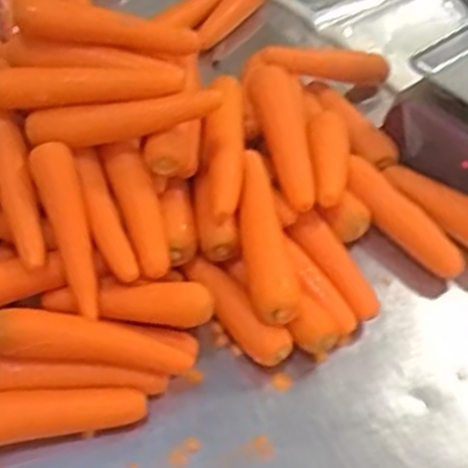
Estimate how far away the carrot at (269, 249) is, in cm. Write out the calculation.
Edges: (245, 151), (290, 321)
Actual span ≈ 17.3 cm
Span in pixels = √((290 - 245)² + (321 - 151)²) = 176 px
Focal length ≈ 750 px
Distance from the camera = focal length · actual span / span in pixels = 750 · 17.3 / 176 = 73.7 cm
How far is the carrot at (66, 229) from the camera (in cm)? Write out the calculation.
Edges: (42, 144), (99, 318)
Actual span ≈ 17.3 cm
Span in pixels = √((99 - 42)² + (318 - 144)²) = 183 px
Distance from the camera = focal length · actual span / span in pixels = 750 · 17.3 / 183 = 70.9 cm
